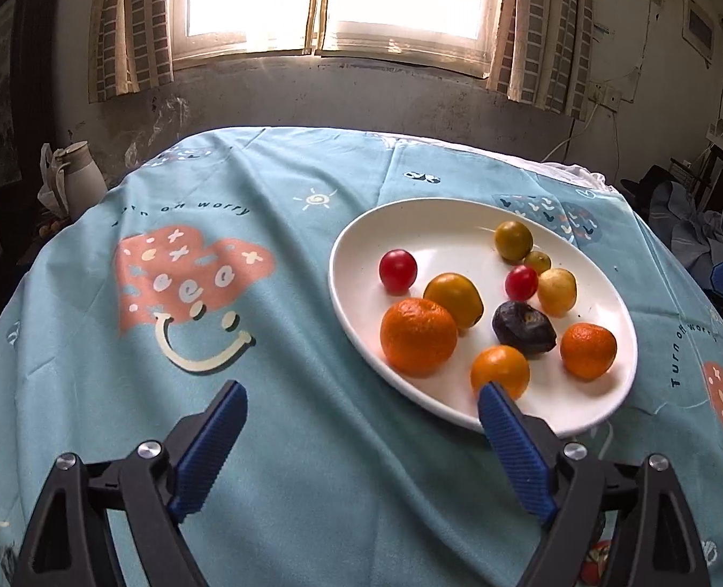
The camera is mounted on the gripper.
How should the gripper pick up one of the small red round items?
Gently, so it isn't crushed
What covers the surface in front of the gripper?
A blue printed cloth
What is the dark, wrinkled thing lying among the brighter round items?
It looks like a dark, shriveled piece of fruit.
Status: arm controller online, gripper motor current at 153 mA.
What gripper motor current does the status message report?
The gripper motor current is 153 mA.
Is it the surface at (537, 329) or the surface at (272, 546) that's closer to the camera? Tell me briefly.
The surface at (272, 546), it seems.
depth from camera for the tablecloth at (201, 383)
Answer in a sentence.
That's 7.1 inches.
